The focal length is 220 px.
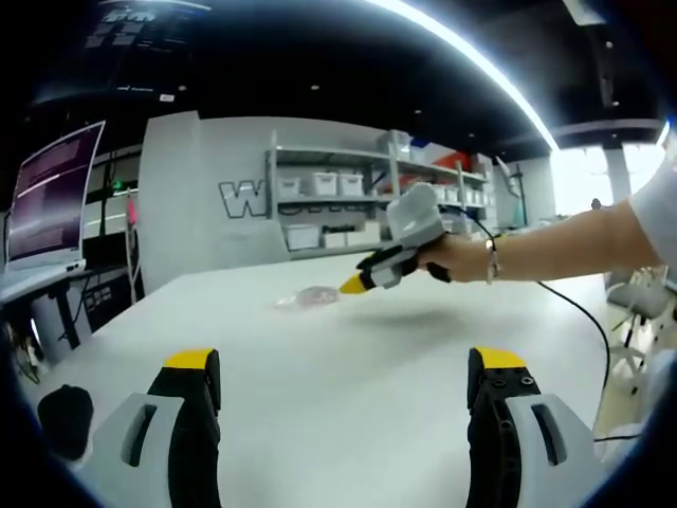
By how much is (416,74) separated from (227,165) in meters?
2.604

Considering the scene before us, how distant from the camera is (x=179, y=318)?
0.351 metres

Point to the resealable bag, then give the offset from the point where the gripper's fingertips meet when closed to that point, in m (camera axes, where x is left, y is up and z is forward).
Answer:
(307, 296), offset (0.070, -0.035, 0.325)

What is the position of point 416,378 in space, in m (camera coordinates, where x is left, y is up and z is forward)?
(-0.067, -0.113, 0.175)

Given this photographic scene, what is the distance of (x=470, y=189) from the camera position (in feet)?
11.554

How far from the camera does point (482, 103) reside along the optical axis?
2356mm

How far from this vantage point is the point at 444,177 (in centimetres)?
361.5

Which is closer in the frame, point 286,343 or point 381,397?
point 381,397

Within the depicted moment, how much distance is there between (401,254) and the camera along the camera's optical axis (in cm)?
29.9

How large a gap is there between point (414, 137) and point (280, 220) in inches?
115.55

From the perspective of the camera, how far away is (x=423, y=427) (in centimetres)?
11.4

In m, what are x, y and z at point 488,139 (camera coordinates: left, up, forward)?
(-3.030, 2.409, 3.490)

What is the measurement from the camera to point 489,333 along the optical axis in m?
0.225

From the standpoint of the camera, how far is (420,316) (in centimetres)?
32.0

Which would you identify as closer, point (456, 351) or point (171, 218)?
point (456, 351)

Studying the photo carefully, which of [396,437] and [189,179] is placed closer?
[396,437]

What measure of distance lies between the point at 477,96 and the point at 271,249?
344.9 centimetres

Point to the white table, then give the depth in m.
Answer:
(339,360), 0.224 m

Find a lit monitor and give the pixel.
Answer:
(48, 196)

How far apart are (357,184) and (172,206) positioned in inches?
87.29
